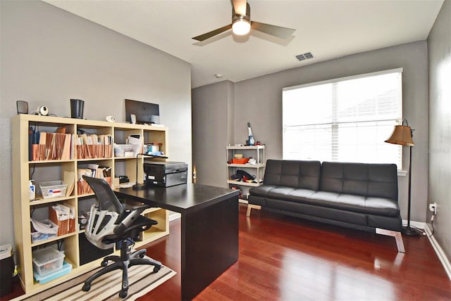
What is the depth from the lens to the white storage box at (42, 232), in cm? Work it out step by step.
Edges: (31, 230), (57, 230)
Real size across the view ≈ 23.9 cm
Size in the image = 57 − 31 = 26 px
Focal length ≈ 210 px
Depth = focal length × real size / size in the image = 210 × 23.9 / 26 = 193.0 cm
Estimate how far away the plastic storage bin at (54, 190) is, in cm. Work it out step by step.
Edges: (39, 190), (66, 187)
Real size across the view ≈ 25.1 cm
Size in the image = √((66 − 39)² + (190 − 187)²) = 27 px
Depth = focal length × real size / size in the image = 210 × 25.1 / 27 = 195.2 cm
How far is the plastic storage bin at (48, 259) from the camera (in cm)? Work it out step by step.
Edges: (32, 259), (64, 259)
Real size across the view ≈ 28.7 cm
Size in the image = 64 − 32 = 32 px
Depth = focal length × real size / size in the image = 210 × 28.7 / 32 = 188.3 cm
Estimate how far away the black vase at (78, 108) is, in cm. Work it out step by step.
Edges: (77, 99), (77, 118)
Real size across the view ≈ 19.9 cm
Size in the image = 118 − 99 = 19 px
Depth = focal length × real size / size in the image = 210 × 19.9 / 19 = 219.9 cm
